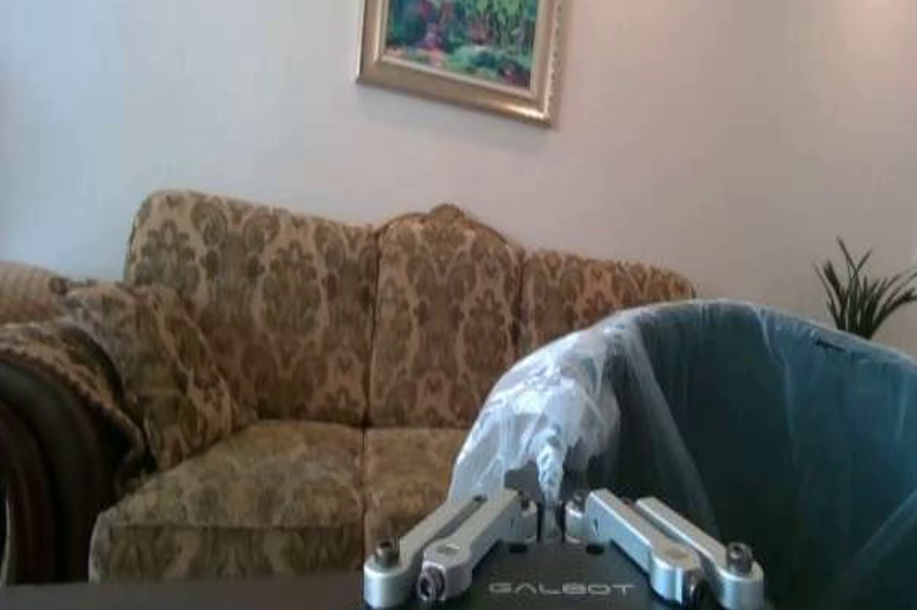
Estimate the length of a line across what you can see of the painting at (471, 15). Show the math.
Actual size: about 80.1 cm
Edge pixels: (365, 7), (559, 22)
Size in pixels = sqrt((559 - 365)^2 + (22 - 7)^2) = 195 px
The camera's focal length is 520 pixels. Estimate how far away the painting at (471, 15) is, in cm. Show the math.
Distance = focal length * actual size / size in pixels = 520 * 80.1 / 195 = 213.6 cm
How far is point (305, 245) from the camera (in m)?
1.762
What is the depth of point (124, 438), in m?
1.169
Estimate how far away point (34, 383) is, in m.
1.059
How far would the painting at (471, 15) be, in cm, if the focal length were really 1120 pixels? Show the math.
Distance = focal length * actual size / size in pixels = 1120 * 80.1 / 195 = 460.1 cm
